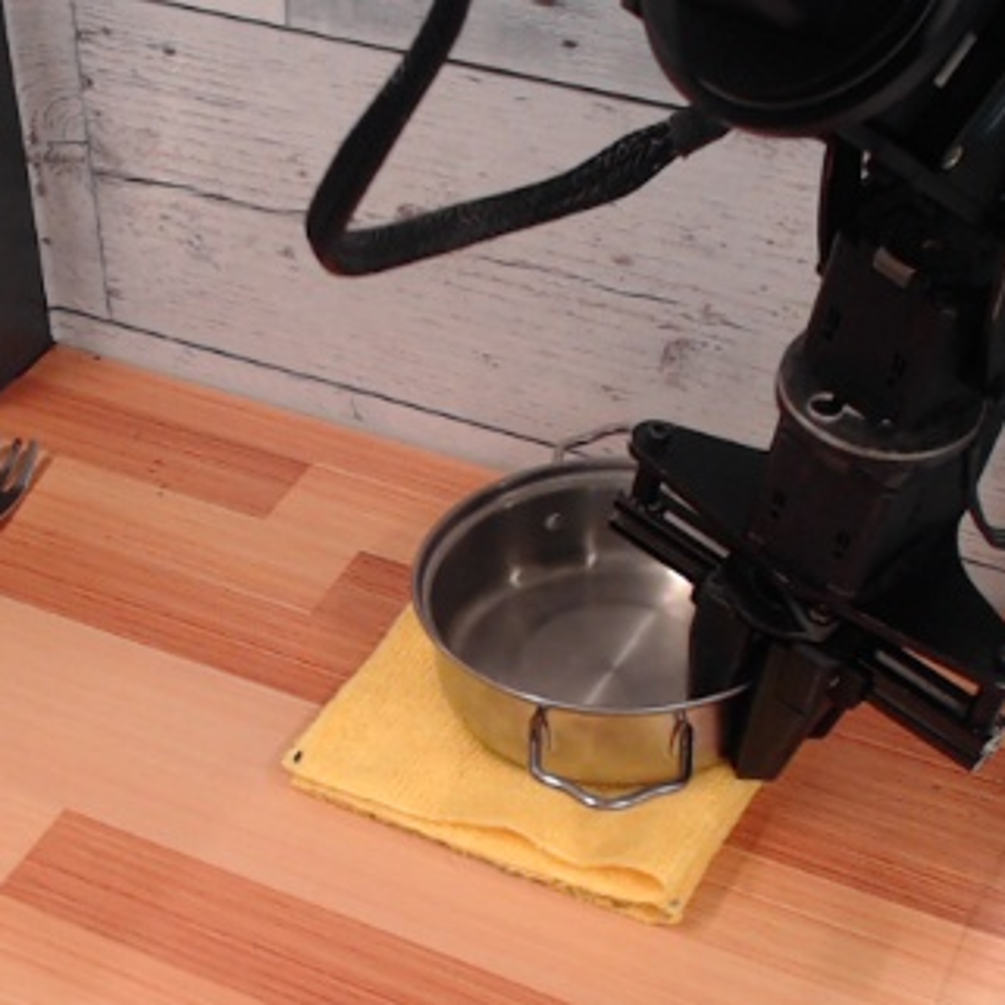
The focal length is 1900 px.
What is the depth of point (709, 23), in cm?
24.9
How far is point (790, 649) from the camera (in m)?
0.41
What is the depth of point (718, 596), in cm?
42.1
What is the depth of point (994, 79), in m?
0.29
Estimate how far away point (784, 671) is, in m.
0.42
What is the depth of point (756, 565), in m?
0.42
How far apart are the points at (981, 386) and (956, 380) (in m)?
0.006
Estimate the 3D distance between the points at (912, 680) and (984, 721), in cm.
1.8
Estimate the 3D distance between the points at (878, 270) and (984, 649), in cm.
8.8
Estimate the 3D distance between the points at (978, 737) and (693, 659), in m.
0.07
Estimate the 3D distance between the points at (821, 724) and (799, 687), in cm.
1.1
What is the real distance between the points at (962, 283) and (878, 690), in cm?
10.3
